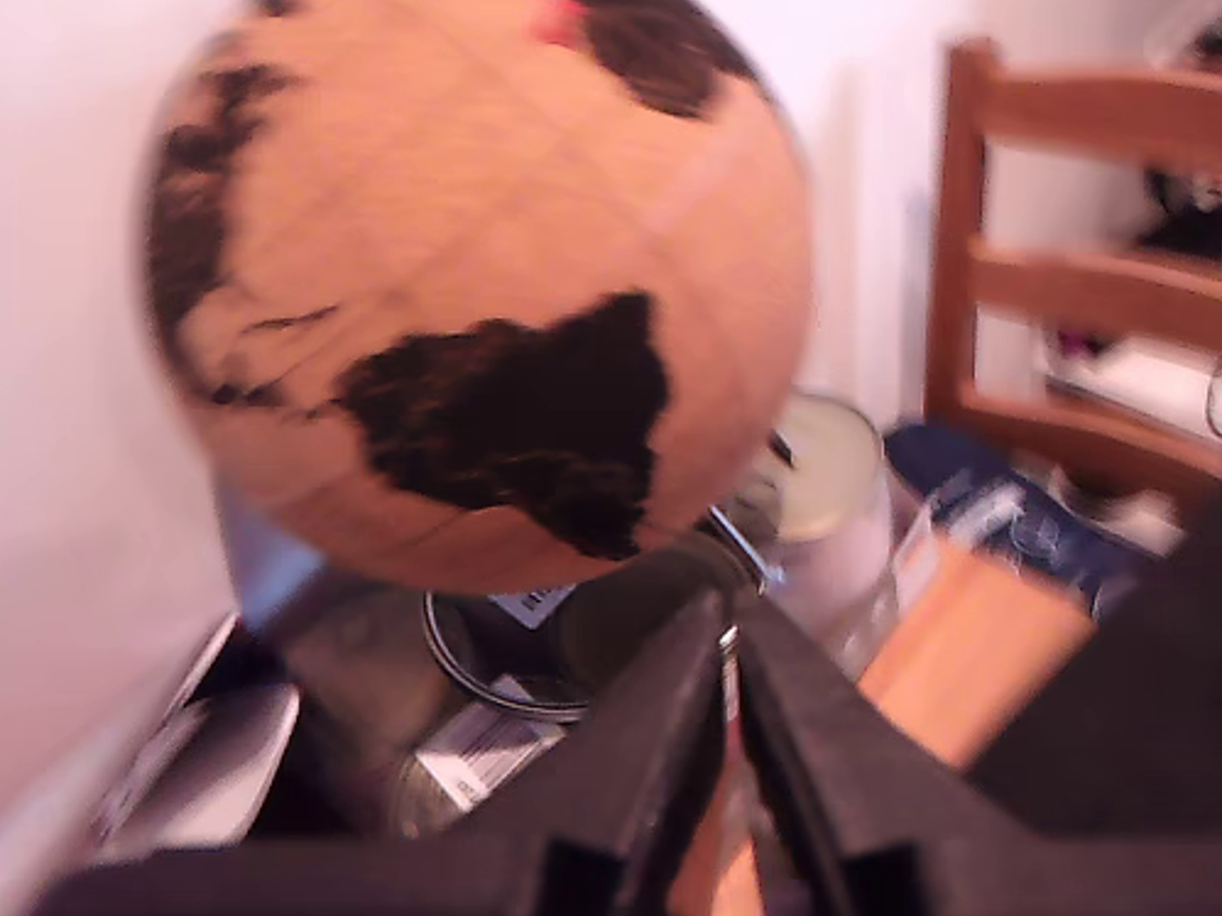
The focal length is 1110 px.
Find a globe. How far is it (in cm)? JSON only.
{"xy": [481, 251], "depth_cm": 30.1}
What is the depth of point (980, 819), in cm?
8.1
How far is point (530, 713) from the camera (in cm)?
46.8
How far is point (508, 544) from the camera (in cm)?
34.8
